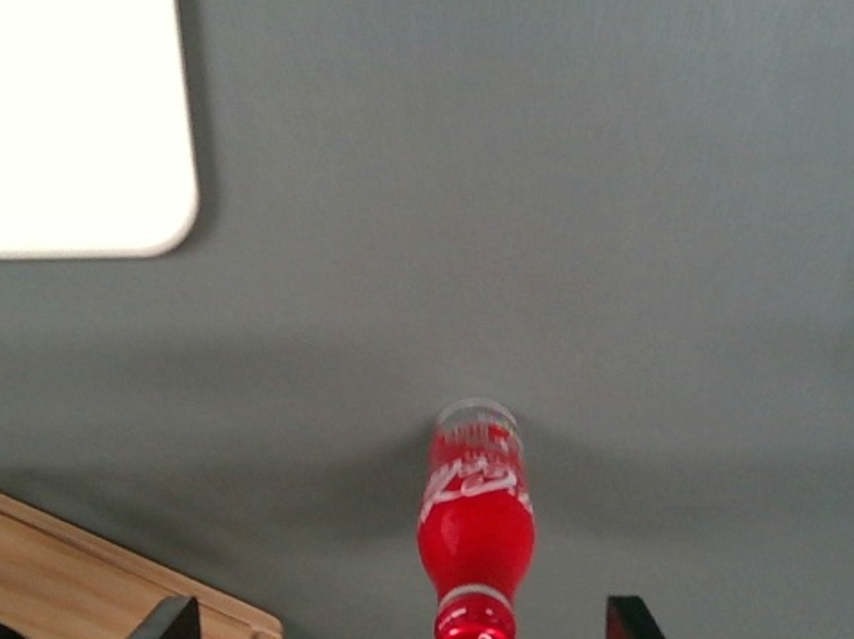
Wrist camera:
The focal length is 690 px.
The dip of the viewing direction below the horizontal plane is 77 deg.
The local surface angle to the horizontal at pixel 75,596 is 88 deg.
